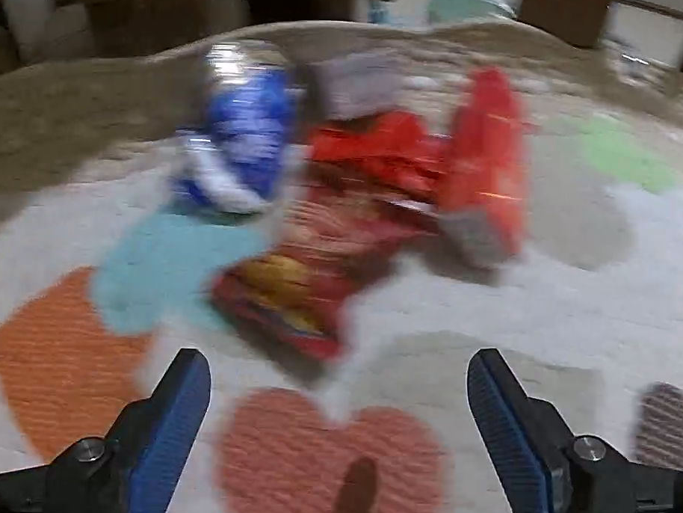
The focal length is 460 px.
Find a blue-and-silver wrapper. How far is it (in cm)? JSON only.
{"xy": [232, 168], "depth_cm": 22.7}
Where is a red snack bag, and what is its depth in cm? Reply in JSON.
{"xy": [482, 192], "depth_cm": 19.2}
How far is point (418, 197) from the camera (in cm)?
24.0
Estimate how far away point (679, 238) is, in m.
0.24
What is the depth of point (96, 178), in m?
0.25
